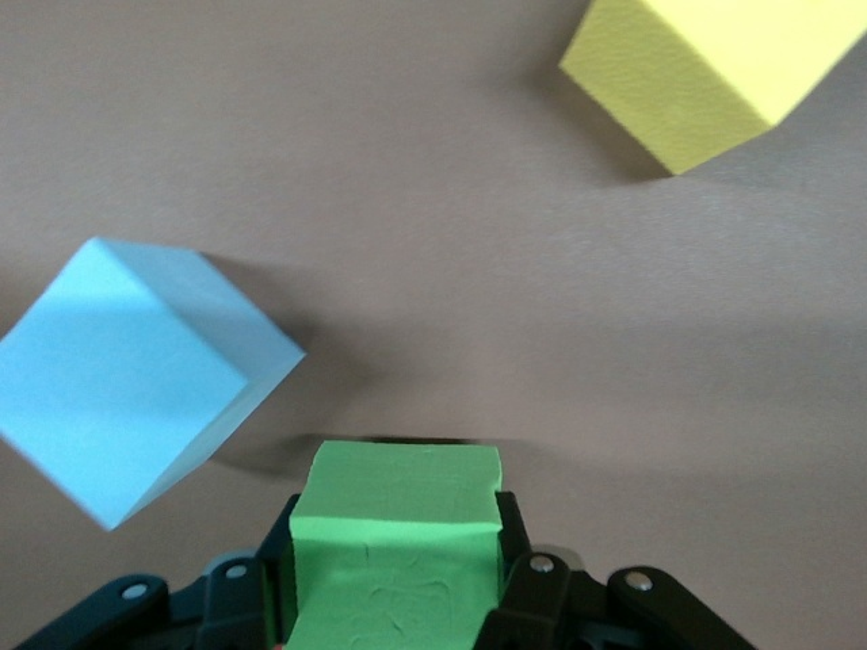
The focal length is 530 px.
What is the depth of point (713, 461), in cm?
20.4
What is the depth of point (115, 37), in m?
0.196
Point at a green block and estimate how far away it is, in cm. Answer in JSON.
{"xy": [396, 524], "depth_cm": 12.9}
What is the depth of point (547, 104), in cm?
19.4
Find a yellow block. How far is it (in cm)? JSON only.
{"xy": [696, 75], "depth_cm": 14.1}
